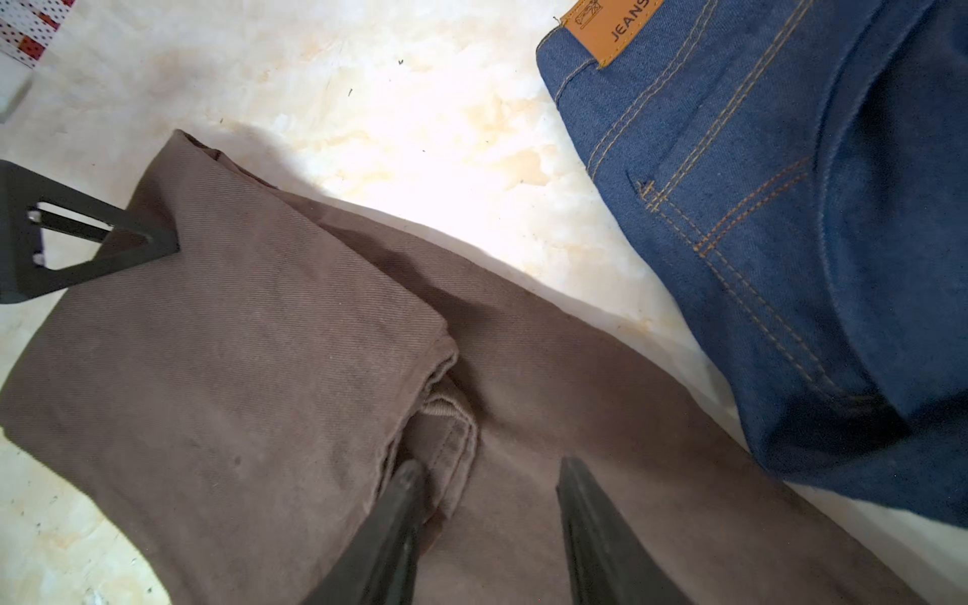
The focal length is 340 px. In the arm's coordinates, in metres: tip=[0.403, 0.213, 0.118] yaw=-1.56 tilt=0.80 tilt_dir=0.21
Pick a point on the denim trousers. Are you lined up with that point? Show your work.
Denim trousers: at (768, 133)
Where the gripper would land if it went straight down: (519, 459)
Error right in the picture ≈ 0.109 m
Error up in the picture ≈ 0.122 m
Picture right, in the arm's axes = (cos(yaw), sin(yaw)) = (cos(-1.56), sin(-1.56)) = (0.011, -1.000)
Picture up, in the arm's axes = (-sin(yaw), cos(yaw)) = (1.000, 0.011)
Move = error right × picture right + error up × picture up = 0.109 × (0.011, -1.000) + 0.122 × (1.000, 0.011) = (0.123, -0.108) m
New position = tip + move = (0.403, 0.213) + (0.123, -0.108) = (0.526, 0.105) m
Distance to move = √(0.123² + (-0.108)²) = 0.164 m
Lined up (within 0.02 m)? 0.164 ≥ 0.02, so no
